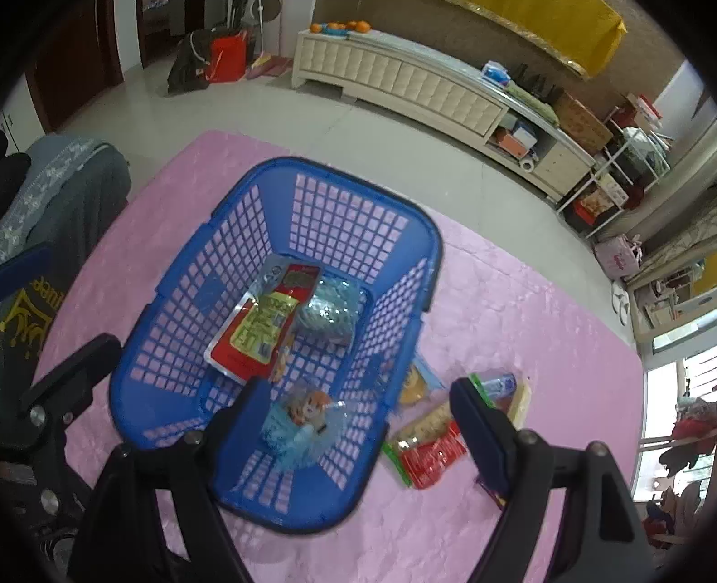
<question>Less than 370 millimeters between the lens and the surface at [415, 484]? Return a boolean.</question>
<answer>true</answer>
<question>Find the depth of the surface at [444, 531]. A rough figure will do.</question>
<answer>214 millimeters</answer>
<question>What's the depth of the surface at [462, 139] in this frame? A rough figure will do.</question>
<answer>1242 millimeters</answer>
